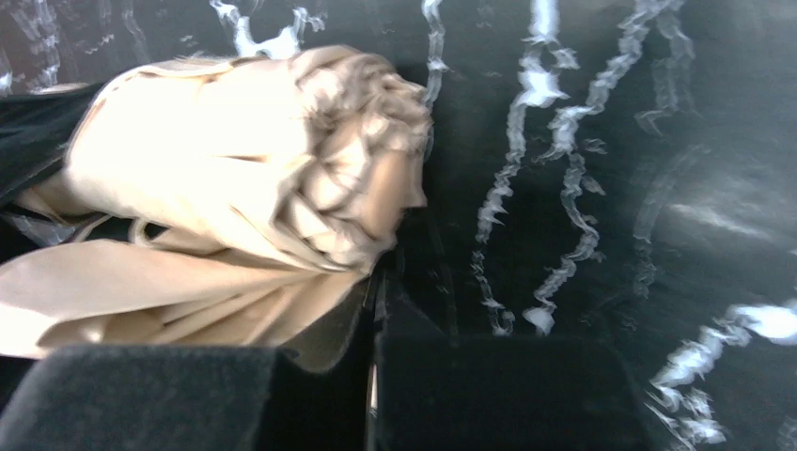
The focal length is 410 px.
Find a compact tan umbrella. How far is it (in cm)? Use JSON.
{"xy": [253, 152], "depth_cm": 8.8}
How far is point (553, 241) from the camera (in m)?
0.117
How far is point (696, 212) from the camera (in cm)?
9.7
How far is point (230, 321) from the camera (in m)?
0.113
